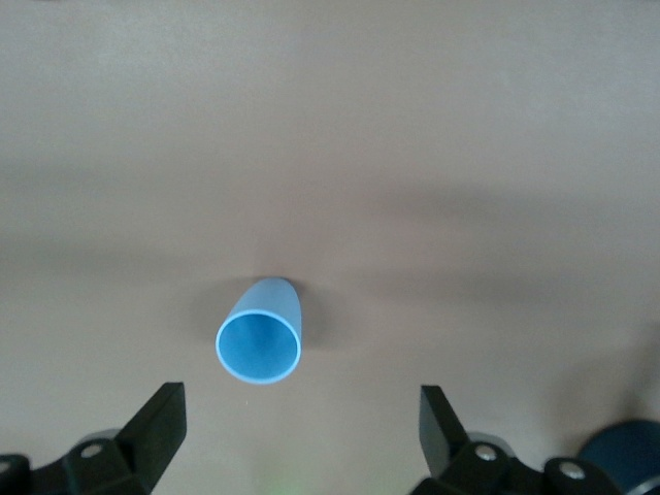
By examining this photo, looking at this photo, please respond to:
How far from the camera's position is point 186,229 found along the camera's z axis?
43.4 centimetres

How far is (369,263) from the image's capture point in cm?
45.0

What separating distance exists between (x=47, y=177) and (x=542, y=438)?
2.253 ft

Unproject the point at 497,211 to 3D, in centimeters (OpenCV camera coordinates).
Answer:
(17.9, -4.0, 43.1)

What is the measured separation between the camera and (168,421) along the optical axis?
0.135m

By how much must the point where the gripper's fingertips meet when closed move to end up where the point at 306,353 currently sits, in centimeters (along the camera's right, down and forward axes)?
(-2.1, 6.8, 32.6)

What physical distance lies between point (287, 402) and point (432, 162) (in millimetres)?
347

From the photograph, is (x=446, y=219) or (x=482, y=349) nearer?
(x=446, y=219)

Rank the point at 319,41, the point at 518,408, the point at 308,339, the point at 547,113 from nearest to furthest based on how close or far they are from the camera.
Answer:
the point at 319,41, the point at 547,113, the point at 308,339, the point at 518,408

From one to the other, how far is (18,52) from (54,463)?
0.424m

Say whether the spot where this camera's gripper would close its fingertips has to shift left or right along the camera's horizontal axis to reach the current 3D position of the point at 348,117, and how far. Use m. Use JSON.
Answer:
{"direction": "right", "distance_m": 0.026}

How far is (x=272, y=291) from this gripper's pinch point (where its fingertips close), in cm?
24.9

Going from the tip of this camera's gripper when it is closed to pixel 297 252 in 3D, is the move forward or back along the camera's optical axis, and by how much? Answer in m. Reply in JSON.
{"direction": "forward", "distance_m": 0.281}

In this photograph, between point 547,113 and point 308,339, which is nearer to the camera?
point 547,113

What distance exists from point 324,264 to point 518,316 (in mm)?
241

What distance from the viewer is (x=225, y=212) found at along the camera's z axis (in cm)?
42.8

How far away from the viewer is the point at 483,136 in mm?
404

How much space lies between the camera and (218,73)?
38.2cm

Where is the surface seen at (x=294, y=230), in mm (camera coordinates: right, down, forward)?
(-42, -20, 436)

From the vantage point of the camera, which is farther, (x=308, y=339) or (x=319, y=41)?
(x=308, y=339)

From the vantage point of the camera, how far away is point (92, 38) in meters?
0.370

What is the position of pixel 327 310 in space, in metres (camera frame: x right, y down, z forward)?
(-0.006, 0.073, 0.470)

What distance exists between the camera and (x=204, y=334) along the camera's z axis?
0.480 m

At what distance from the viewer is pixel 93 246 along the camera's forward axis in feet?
1.444

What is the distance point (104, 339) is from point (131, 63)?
12.48 inches

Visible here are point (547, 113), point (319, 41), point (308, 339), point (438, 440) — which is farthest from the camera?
point (308, 339)

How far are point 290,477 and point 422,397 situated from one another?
509 mm
